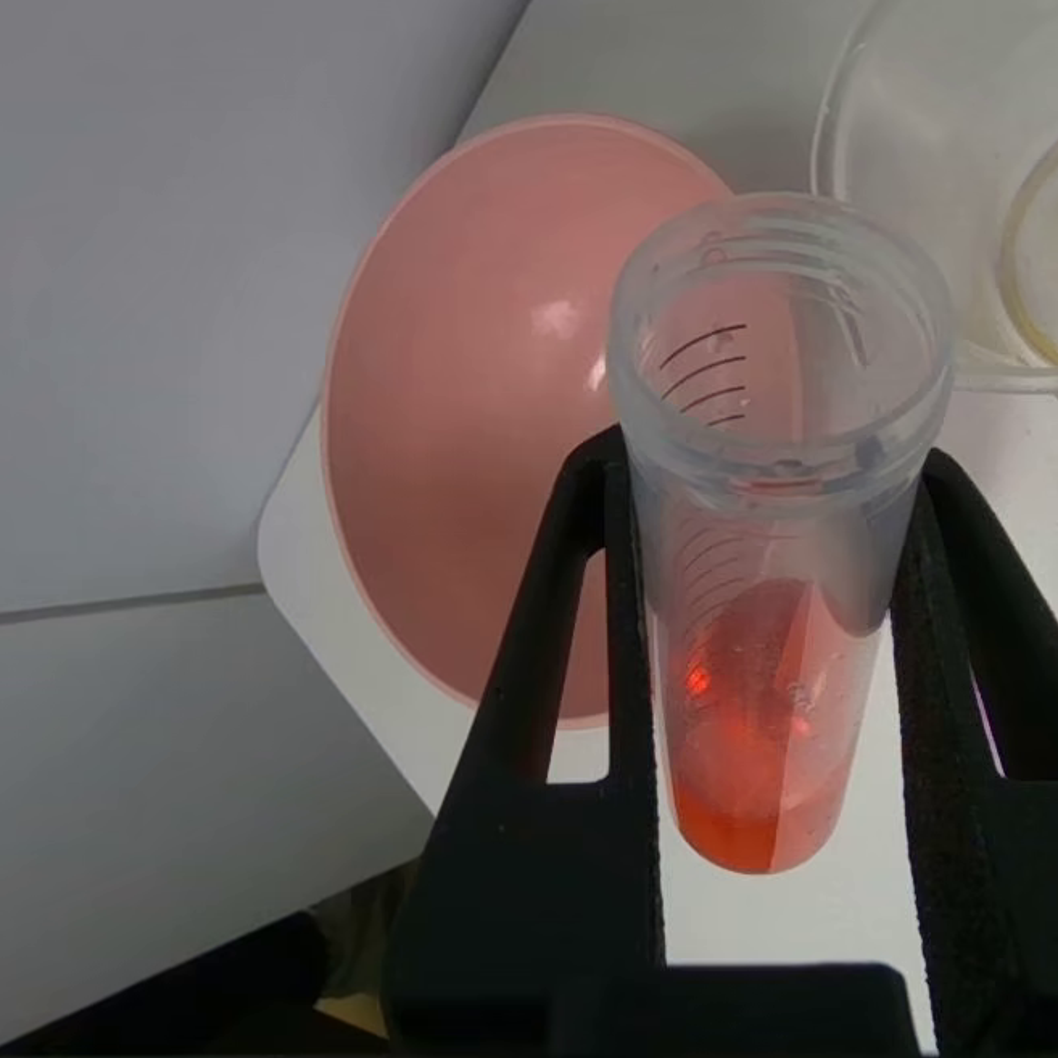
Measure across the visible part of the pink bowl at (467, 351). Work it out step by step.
Real span ≈ 14.2 cm
Opposite edges: (363, 593), (598, 116)
Span in pixels = sqrt((598 - 363)^2 + (593 - 116)^2) = 532 px
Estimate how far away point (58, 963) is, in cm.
58.2
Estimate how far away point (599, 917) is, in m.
0.070
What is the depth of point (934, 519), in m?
0.110
